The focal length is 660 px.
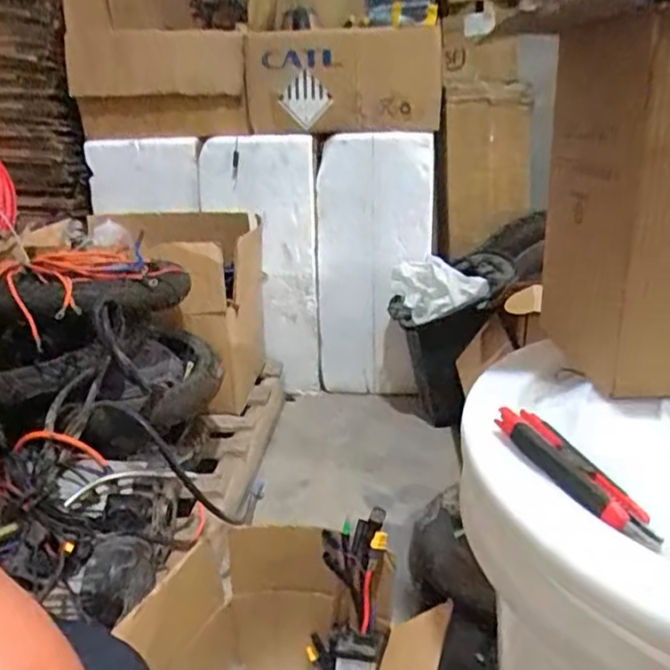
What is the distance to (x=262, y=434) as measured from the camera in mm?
1504

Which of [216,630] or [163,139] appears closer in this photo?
[216,630]

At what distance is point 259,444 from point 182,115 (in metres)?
0.782

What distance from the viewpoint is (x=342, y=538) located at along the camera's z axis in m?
0.653

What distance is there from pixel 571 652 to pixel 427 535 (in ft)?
2.486

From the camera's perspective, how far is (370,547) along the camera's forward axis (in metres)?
0.625

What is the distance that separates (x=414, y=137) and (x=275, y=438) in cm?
75.9

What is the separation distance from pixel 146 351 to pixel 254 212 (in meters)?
0.500

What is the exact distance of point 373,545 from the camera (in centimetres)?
62.4

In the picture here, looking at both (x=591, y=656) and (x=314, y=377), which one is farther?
(x=314, y=377)

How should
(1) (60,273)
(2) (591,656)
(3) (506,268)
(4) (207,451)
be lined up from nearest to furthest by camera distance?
1. (2) (591,656)
2. (1) (60,273)
3. (4) (207,451)
4. (3) (506,268)

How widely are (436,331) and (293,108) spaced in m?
0.609

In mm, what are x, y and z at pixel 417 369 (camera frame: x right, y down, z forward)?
(199, 83, 1591)

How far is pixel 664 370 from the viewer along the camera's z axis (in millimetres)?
669

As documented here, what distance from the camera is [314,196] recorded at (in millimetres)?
1572

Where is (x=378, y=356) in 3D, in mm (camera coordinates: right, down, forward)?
(111, 55, 1662)

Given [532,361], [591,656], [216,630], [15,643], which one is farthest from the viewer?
[216,630]

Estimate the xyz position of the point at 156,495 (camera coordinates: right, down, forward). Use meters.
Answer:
(-0.260, 0.234, 0.962)

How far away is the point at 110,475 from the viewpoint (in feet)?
3.153

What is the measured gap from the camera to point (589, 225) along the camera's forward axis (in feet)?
2.531

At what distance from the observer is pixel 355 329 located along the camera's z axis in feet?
5.485

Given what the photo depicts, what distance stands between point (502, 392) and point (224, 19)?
1.287 metres

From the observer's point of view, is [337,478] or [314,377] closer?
[337,478]
